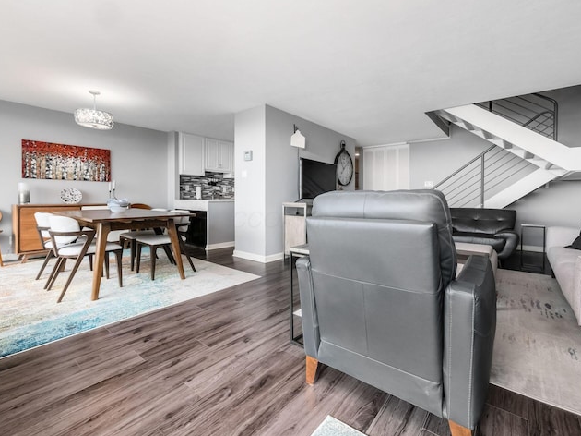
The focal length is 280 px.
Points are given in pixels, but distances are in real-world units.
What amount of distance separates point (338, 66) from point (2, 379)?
3516 mm

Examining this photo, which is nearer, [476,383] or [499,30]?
[476,383]

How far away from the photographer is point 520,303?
2.42m

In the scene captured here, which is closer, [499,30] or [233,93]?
[499,30]

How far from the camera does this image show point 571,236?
312cm

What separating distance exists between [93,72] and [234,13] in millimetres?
2015

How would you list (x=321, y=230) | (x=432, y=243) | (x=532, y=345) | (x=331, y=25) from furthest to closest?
1. (x=331, y=25)
2. (x=532, y=345)
3. (x=321, y=230)
4. (x=432, y=243)

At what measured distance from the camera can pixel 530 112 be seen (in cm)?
515

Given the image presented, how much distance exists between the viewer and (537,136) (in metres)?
3.95

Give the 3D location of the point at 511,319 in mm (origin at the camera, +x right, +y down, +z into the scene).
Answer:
(1671, 765, 2115)

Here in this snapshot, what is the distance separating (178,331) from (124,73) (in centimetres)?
288

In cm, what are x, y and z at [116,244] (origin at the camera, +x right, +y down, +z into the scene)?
(-189, 29, 303)

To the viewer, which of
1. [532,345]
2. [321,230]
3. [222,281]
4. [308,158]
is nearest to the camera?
[321,230]

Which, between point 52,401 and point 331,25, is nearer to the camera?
point 52,401

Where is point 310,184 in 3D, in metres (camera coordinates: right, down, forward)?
(0.34, -0.58, 4.85)

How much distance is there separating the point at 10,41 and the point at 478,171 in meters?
7.26

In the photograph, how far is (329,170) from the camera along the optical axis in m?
5.44

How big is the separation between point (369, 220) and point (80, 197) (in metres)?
5.45

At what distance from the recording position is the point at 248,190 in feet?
14.3

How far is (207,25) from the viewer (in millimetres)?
2261

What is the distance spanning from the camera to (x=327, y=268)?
1.23 metres

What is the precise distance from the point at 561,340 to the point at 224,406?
6.91 ft

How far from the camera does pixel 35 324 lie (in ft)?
6.71
